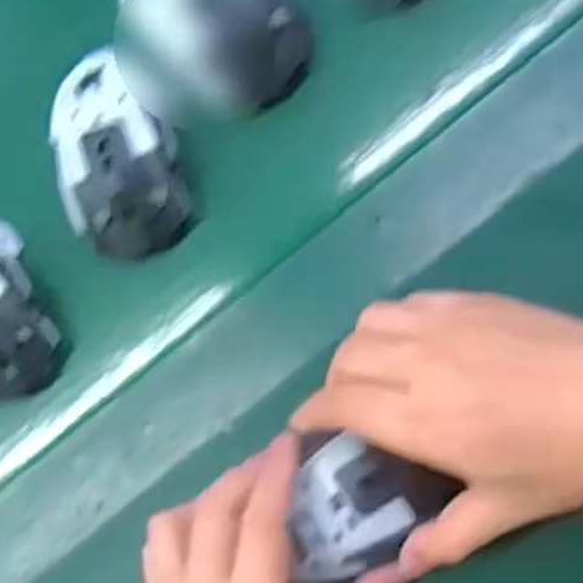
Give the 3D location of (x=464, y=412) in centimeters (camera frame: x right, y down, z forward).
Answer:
(6.9, 4.8, 31.6)

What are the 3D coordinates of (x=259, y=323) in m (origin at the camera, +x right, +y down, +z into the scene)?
(-0.017, 0.018, 0.431)

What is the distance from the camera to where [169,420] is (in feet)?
1.406

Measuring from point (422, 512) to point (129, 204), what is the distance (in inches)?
8.55

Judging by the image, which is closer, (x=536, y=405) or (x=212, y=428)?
(x=536, y=405)

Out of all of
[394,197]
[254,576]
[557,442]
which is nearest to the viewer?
[557,442]

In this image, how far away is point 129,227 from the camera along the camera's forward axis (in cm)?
43.5

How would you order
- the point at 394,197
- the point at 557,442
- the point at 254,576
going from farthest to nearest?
the point at 394,197 > the point at 254,576 > the point at 557,442

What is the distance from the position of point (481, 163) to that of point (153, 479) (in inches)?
9.28

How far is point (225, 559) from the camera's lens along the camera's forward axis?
1.172ft

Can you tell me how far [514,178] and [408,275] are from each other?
0.071m

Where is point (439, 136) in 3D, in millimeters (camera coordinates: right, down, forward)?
(76, -78, 423)

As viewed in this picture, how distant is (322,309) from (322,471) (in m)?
0.089

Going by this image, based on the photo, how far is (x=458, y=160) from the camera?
41.8cm

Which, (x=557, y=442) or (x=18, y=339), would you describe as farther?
(x=18, y=339)

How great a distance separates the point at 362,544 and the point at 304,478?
41 millimetres

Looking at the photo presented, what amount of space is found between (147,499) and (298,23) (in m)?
0.261

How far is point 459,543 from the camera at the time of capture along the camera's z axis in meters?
0.347

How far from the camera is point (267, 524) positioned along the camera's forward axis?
0.358 metres

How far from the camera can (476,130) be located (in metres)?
0.419

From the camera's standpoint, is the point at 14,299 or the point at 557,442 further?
the point at 14,299

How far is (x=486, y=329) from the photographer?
1.090 feet

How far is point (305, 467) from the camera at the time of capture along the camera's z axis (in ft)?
1.238
